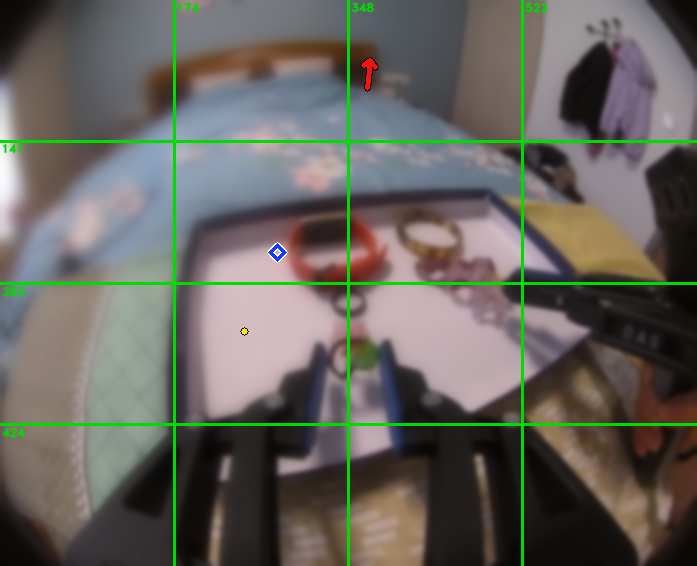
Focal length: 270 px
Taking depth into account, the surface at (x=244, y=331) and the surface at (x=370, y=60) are 228 centimeters apart.
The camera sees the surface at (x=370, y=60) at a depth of 159 centimeters.
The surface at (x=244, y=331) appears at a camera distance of 16 centimeters.
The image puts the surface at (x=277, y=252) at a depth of 21 centimeters.
